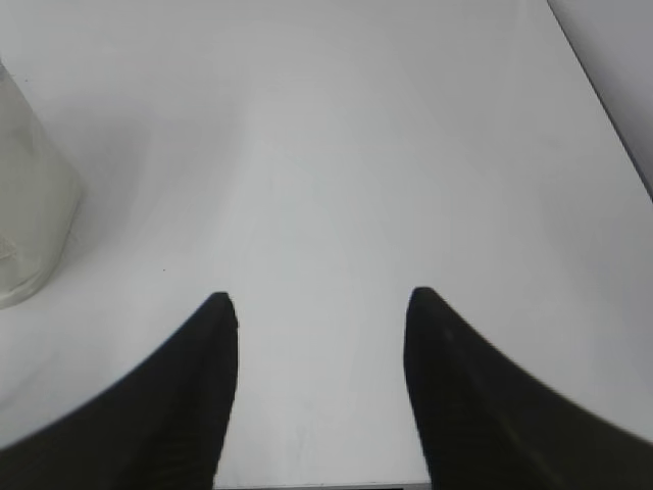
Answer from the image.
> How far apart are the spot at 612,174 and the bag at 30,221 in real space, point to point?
18.1 inches.
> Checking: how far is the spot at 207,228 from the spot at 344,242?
4.4 inches.
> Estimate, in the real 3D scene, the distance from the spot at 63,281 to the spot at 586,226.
16.0 inches.
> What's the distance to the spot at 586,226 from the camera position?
15.7 inches.
